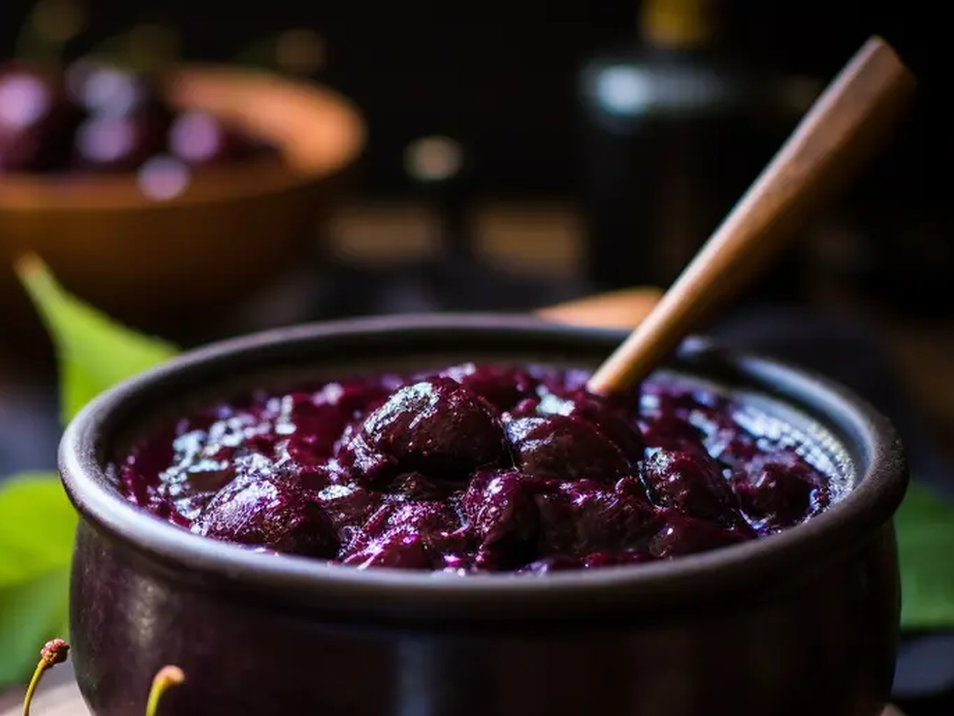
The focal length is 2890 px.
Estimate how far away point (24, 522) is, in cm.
64.1
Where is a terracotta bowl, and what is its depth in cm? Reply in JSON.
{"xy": [487, 655], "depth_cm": 47.1}
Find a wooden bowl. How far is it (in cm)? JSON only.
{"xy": [88, 212], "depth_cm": 81.4}
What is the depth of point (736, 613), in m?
0.48
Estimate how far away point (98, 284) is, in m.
0.83
